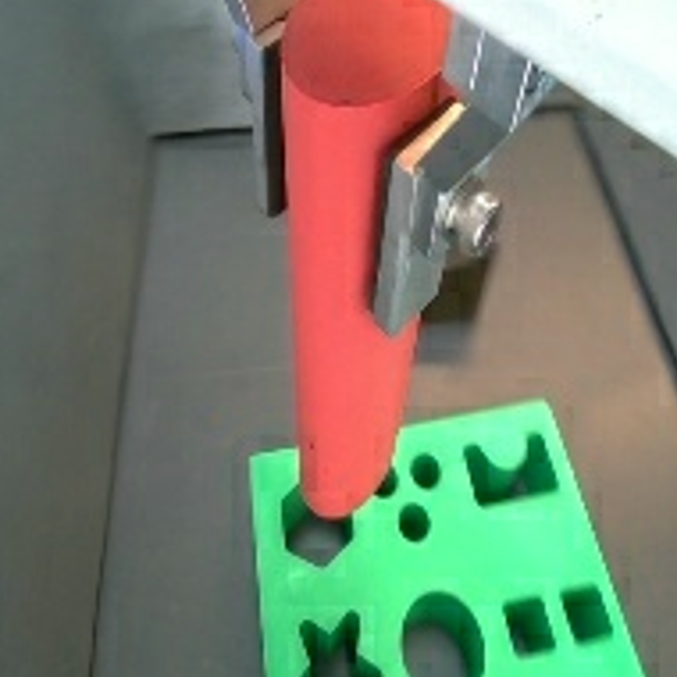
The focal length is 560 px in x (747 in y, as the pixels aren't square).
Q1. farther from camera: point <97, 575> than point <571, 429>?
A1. no

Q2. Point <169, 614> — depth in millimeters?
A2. about 401 millimetres

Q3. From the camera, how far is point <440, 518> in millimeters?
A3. about 390 millimetres

